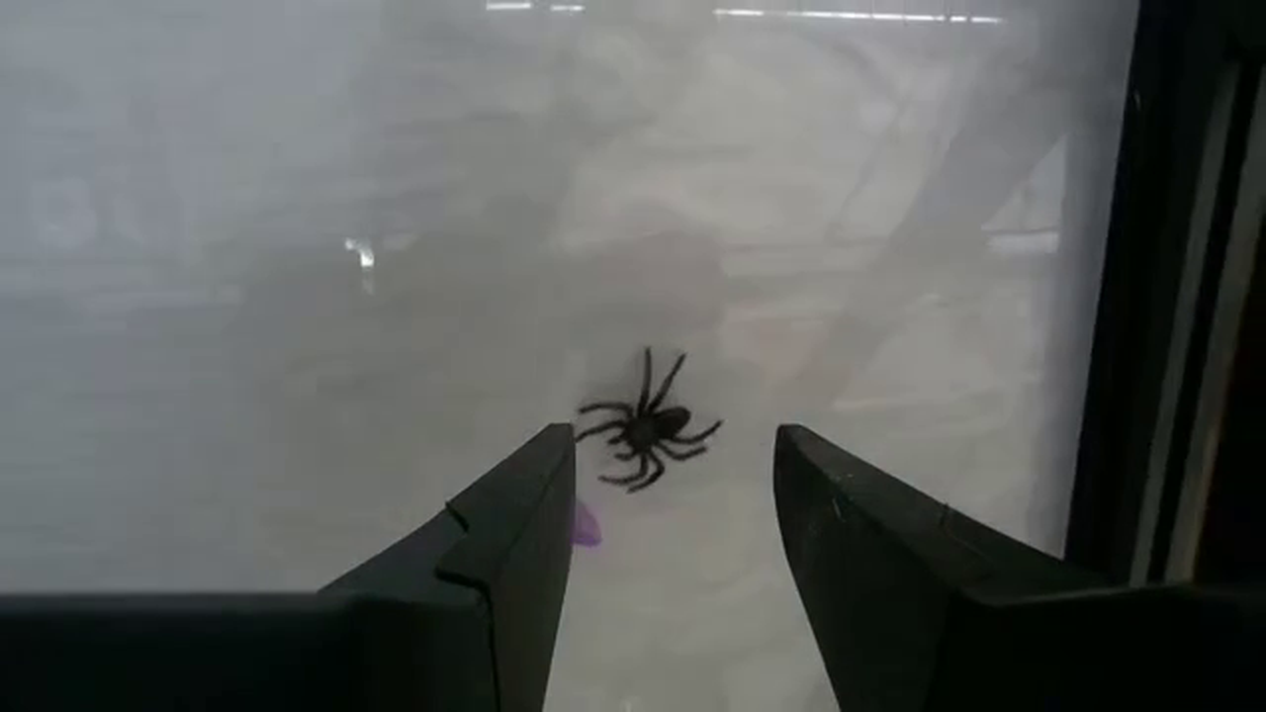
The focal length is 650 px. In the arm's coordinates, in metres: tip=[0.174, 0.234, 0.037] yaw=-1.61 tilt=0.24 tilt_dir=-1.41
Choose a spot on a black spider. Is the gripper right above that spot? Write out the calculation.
Black spider: at (647, 428)
Where the gripper would land: (635, 385)
Gap right in the image ≈ 0.002 m
Gap up in the image ≈ -0.011 m
Image right, in the arm's axes = (cos(yaw), sin(yaw)) = (cos(-1.61), sin(-1.61)) = (-0.039, -0.999)
Image up, in the arm's axes = (-sin(yaw), cos(yaw)) = (0.999, -0.039)
Move = gap right × image right + gap up × image up = 0.002 × (-0.039, -0.999) + (-0.011) × (0.999, -0.039) = (-0.011, -0.002) m
Target = tip + move = (0.174, 0.234) + (-0.011, -0.002) = (0.163, 0.232) m
Length of the move = √((-0.011)² + (-0.002)²) = 0.011 m
Lined up (within 0.02 m)? 0.011 < 0.02, so yes
